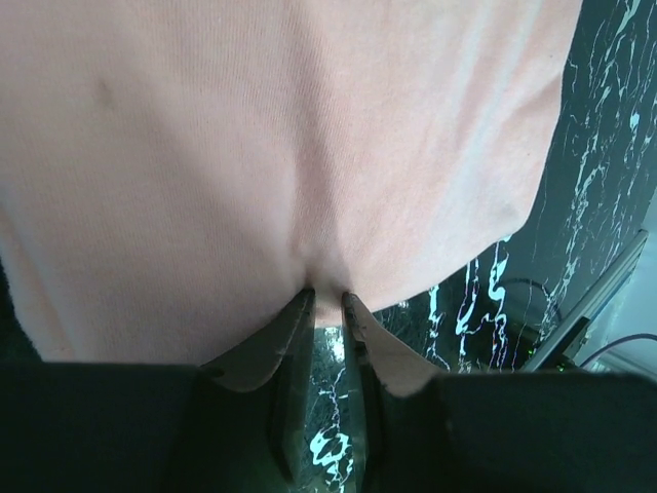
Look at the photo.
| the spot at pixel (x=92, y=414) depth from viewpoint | 0.031 metres. |
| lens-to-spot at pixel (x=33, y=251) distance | 0.095 metres. |
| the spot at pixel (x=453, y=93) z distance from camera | 0.155 metres. |
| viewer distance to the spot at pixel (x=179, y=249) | 0.117 metres. |
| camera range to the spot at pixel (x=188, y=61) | 0.100 metres. |
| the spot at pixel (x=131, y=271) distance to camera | 0.112 metres. |
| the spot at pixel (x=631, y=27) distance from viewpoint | 0.279 metres. |
